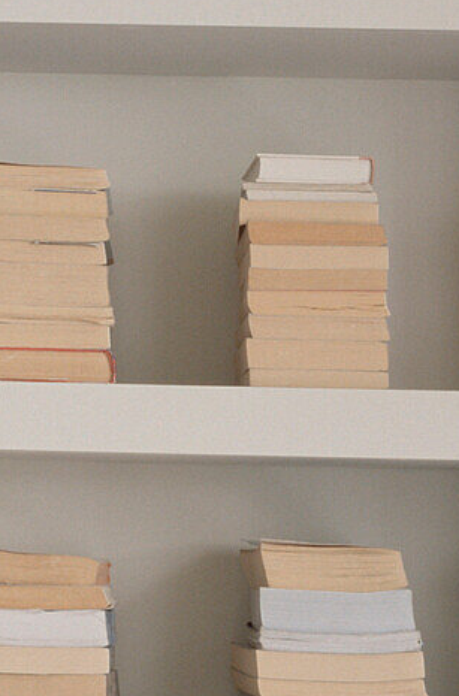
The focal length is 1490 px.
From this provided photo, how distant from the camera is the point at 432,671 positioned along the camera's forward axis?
73.1 inches

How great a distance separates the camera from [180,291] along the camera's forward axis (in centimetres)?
191

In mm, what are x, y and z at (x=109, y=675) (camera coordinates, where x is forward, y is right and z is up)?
(1671, -136, -374)

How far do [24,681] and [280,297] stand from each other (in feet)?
1.70

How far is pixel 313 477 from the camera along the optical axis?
73.9 inches

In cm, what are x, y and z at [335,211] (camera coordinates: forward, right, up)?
(172, 12, 15)

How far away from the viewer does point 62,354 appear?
168 centimetres

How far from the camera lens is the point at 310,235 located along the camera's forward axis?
1705mm

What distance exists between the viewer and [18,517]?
6.08 ft

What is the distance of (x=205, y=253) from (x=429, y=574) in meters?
0.50

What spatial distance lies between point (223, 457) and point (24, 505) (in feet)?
0.98

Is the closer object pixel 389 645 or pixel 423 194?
pixel 389 645

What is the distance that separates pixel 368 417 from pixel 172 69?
1.80 ft

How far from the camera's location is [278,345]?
1693 mm

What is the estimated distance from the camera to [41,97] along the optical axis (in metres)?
1.93

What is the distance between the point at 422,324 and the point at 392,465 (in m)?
0.20

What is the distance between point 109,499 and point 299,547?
1.00 ft

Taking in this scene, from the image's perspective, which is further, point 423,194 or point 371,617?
point 423,194

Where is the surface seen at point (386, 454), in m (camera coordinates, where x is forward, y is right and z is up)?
(1.65, 0.17, -0.12)

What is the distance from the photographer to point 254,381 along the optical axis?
1691 millimetres
